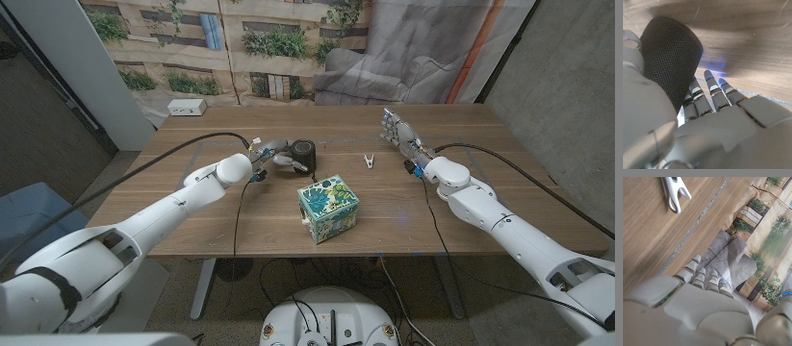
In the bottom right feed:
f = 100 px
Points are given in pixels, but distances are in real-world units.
Estimate the distance that separates the spot at (703, 202) and the spot at (781, 255).
47.4 centimetres
Determine the distance from the peg located at (675, 192) to the spot at (756, 252).
46.1 centimetres
What's the depth to the spot at (703, 202)?
25.4 centimetres
The spot at (781, 255) or the spot at (778, 194): which one is farther away from the camera?
the spot at (778, 194)
Find the distance between the spot at (687, 195) and the camera.
16.3 centimetres
How far is the peg located at (675, 192) from me, looking through this camera?
14.3 centimetres
If I'm looking through this camera, how far away is the spot at (756, 252)?
50.0 centimetres
For the log: distance between the spot at (687, 195) and the spot at (662, 184)?
3.3 centimetres
